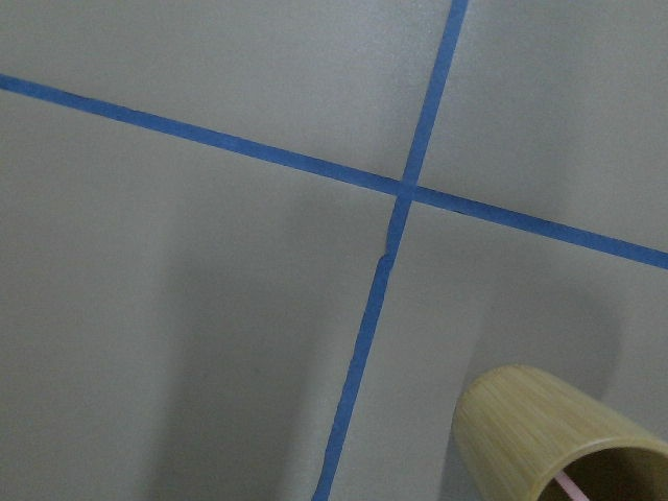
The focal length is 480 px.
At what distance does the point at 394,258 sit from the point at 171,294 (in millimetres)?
145

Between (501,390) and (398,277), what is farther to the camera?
(398,277)

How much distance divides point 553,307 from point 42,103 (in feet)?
1.168

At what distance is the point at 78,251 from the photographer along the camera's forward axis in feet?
1.035

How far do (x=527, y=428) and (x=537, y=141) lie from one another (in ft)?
0.584

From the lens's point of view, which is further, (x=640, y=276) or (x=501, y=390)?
(x=640, y=276)

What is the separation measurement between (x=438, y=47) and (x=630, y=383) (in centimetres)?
24.2

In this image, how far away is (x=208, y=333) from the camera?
311 mm

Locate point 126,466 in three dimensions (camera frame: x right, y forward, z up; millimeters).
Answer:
(-135, 312, -141)

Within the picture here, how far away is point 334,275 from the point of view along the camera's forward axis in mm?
308

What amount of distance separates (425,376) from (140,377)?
0.601 feet

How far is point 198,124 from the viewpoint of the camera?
31.3 cm

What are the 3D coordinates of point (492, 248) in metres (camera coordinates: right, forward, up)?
(0.099, 0.303, 0.000)

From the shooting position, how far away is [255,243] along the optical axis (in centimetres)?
31.0

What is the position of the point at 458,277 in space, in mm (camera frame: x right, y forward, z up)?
(78, 304, -18)

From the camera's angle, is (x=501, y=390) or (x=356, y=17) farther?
(x=356, y=17)

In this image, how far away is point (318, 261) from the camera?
12.14 inches

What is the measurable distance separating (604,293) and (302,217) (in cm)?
19.5

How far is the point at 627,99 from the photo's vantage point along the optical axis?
11.82 inches

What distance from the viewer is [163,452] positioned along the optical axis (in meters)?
0.312

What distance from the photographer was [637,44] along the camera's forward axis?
0.985ft
